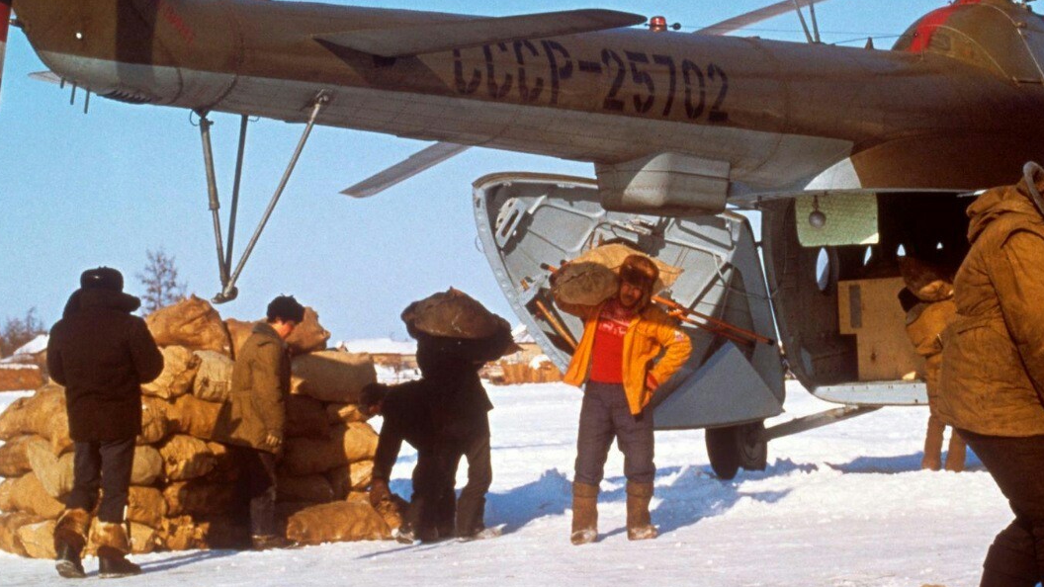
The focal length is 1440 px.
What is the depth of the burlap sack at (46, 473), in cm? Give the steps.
Edge pixels: (32, 436), (63, 502)
True span ~ 42.9 cm
Apparent span = sqrt((63 - 32)**2 + (502 - 436)**2) = 73 px
Depth = focal length * true span / apparent span = 1440 * 42.9 / 73 = 846.2 cm
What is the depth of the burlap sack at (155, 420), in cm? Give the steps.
Edge pixels: (155, 396), (155, 446)
True span ~ 29.5 cm
Apparent span = 446 - 396 = 50 px
Depth = focal length * true span / apparent span = 1440 * 29.5 / 50 = 849.6 cm
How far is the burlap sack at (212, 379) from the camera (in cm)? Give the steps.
Edge pixels: (212, 350), (212, 401)
True span ~ 31.2 cm
Apparent span = 401 - 350 = 51 px
Depth = focal length * true span / apparent span = 1440 * 31.2 / 51 = 880.9 cm
